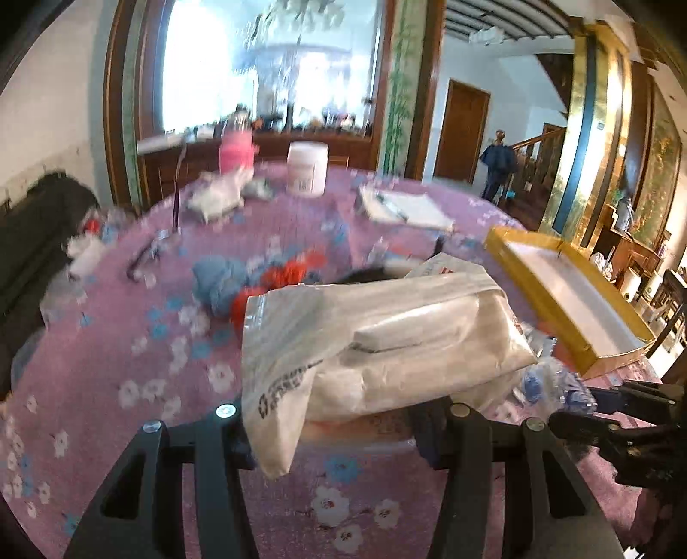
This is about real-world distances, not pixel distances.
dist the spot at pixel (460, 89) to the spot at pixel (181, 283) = 5.36 m
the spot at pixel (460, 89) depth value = 3.42 m
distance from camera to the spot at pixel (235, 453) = 0.06 m
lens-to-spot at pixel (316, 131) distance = 1.09 m
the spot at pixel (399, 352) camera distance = 0.08 m
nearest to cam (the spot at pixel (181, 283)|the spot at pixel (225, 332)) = The spot at pixel (225, 332)
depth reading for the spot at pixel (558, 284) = 0.35 m
